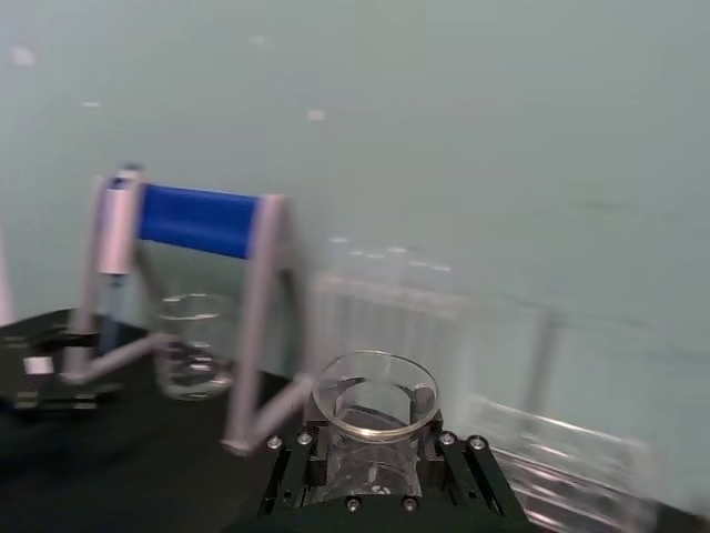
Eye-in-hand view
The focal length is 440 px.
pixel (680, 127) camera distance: 354 millimeters
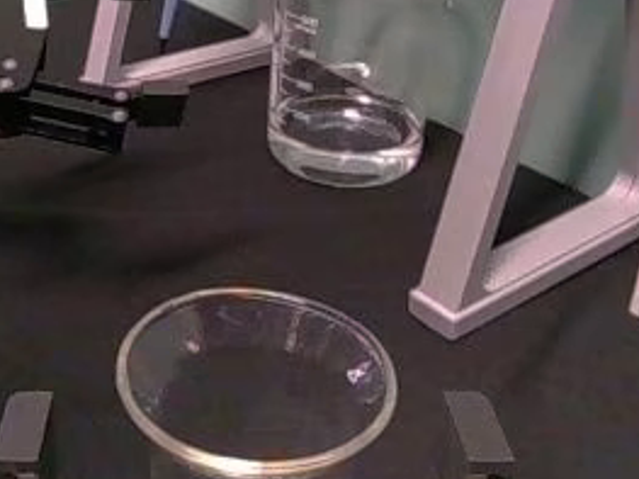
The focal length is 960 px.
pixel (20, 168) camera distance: 504 millimeters
